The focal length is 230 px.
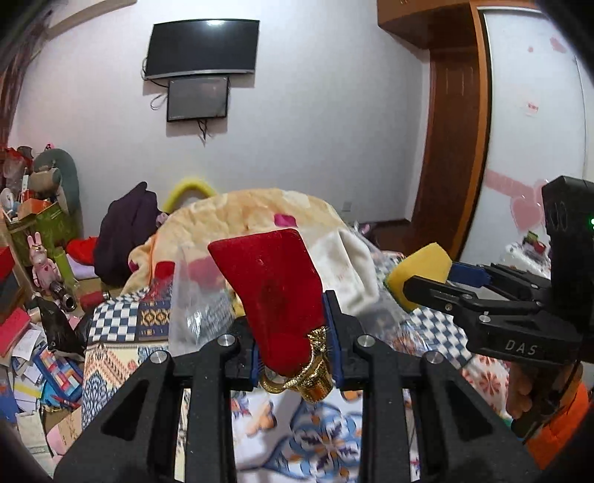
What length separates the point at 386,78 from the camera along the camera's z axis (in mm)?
1560

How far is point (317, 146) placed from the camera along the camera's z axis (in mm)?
1654

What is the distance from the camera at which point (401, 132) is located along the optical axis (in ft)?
6.150

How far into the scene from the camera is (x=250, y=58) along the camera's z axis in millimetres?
1116

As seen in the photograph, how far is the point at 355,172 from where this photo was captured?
1885mm

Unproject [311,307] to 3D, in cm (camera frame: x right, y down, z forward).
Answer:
(0.7, 3.3, 10.9)

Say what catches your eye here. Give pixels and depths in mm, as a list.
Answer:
- red velvet pouch (272,293): 92 mm
- wooden door (449,148): 1675 mm

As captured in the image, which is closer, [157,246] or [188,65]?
[157,246]

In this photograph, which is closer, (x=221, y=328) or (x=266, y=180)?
(x=221, y=328)

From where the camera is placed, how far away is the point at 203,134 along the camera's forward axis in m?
1.305

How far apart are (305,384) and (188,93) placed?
5.065ft

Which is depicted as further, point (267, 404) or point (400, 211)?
point (400, 211)

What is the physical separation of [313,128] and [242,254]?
1.710 metres

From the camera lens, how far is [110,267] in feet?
1.933

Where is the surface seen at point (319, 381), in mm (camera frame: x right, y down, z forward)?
(11, 67, 92)

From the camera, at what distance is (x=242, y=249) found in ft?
0.297

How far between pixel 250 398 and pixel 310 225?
27.91 inches

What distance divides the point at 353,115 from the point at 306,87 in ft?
1.543
